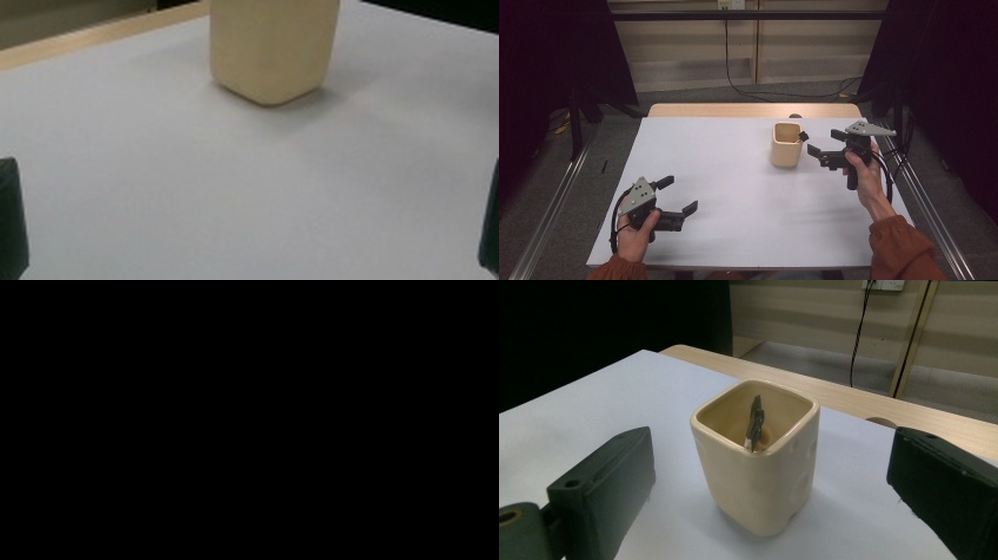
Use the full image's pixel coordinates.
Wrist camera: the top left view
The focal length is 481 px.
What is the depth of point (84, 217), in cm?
27.1
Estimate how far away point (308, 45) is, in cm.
36.7
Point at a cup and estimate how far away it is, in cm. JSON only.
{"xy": [274, 21], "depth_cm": 34.5}
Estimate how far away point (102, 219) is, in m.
0.270
